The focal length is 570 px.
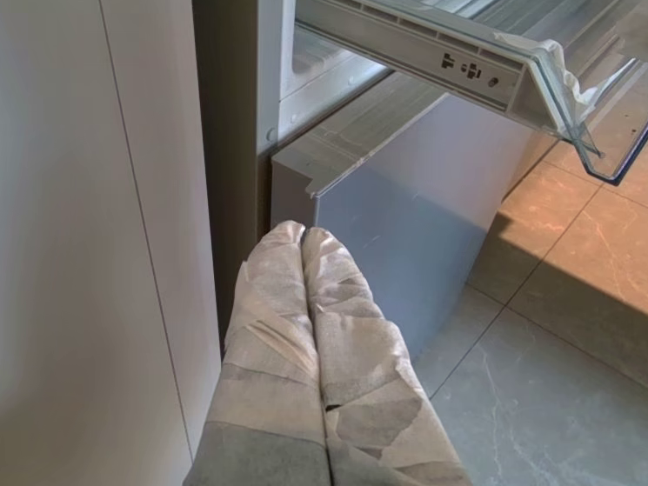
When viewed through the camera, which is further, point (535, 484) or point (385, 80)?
point (535, 484)

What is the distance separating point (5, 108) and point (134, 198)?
114 millimetres

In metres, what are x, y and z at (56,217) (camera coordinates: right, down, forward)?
(-0.171, -0.017, 0.343)

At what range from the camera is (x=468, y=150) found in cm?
70.4

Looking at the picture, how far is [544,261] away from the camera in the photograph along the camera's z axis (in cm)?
147.8

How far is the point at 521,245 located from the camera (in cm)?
150.6

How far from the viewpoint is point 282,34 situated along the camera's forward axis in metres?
0.381

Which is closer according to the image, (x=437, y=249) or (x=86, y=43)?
(x=86, y=43)

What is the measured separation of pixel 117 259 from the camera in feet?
1.333

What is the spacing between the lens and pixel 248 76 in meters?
0.390

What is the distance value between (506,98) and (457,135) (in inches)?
9.89

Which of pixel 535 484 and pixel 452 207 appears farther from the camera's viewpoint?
pixel 535 484

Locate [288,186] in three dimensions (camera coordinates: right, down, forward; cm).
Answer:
(-3.0, -4.5, 45.3)

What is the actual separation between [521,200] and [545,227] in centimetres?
10.3

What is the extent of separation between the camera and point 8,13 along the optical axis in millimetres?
261

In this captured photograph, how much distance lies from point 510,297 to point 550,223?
11.56 inches

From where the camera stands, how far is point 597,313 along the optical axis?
1.388m

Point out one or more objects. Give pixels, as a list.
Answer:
- drawer [564,69]
